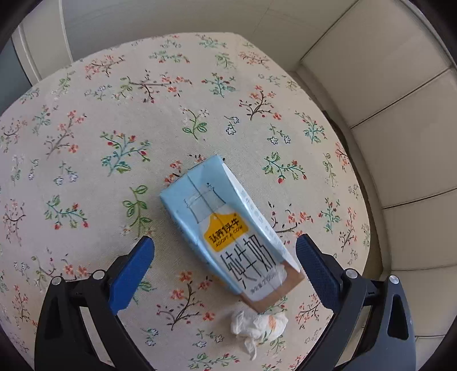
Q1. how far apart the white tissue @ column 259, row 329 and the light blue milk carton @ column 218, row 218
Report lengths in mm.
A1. 106

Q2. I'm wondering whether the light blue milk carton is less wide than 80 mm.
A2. yes

